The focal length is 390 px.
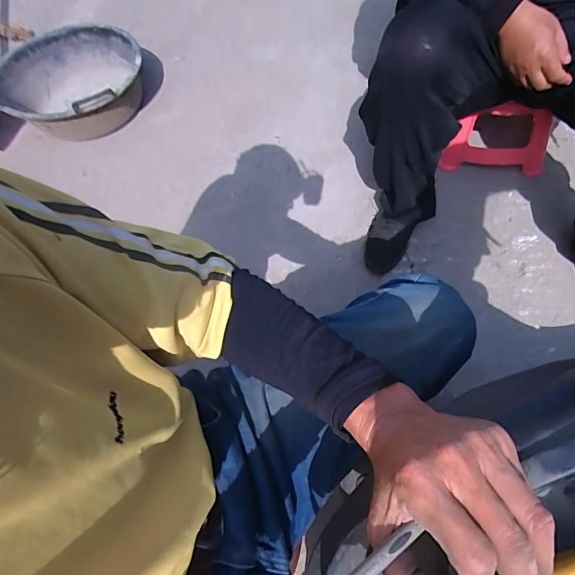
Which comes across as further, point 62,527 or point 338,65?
point 338,65

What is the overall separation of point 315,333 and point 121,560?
8.17 inches

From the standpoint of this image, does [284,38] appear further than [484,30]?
Yes

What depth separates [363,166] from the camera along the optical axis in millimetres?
1137

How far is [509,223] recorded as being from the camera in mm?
969

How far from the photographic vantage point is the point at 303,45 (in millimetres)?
1288

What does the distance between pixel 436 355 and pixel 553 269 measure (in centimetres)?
63.2

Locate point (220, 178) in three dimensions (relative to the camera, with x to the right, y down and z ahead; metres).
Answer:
(-0.181, -0.317, 1.201)

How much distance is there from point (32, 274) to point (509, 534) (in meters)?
0.302

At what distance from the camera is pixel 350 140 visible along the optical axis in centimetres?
117.1

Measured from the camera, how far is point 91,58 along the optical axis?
56.97 inches

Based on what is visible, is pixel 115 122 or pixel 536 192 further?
pixel 115 122

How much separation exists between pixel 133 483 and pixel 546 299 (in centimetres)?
93.5

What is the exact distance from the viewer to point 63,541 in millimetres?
250

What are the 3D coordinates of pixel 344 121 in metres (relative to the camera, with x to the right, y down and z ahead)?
(0.190, -0.521, 1.229)

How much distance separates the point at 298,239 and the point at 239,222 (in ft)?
0.651

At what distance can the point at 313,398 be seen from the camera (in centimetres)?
32.6

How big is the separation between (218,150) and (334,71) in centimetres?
44.4

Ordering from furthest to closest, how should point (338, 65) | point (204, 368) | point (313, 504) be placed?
point (338, 65) > point (204, 368) > point (313, 504)

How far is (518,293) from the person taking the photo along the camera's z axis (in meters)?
0.883

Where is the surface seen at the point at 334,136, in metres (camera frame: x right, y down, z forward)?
(0.157, -0.464, 1.207)

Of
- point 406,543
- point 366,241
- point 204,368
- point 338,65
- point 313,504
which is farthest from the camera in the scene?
point 338,65

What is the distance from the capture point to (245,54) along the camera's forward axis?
4.655 ft
